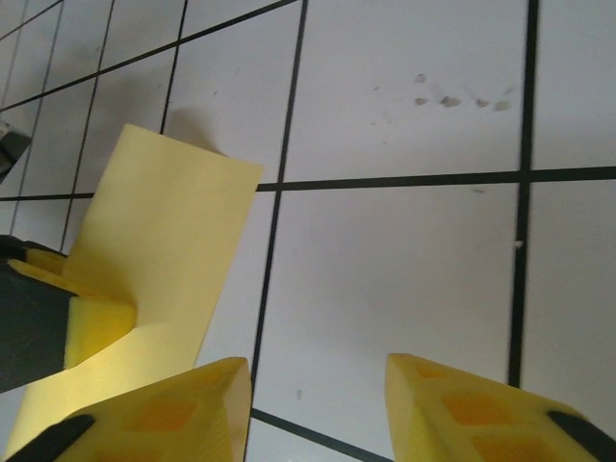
- the point at (304, 176) depth value (m): 0.17
- larger camera distance the point at (34, 225) or the point at (383, 98): point at (34, 225)
- how much farther the point at (471, 177) is than the point at (416, 368) (m): 0.05
- depth at the point at (242, 398) (m): 0.09
- depth reading for the point at (366, 400) (m): 0.14
- line length the point at (366, 400) to the point at (383, 98) (m): 0.12
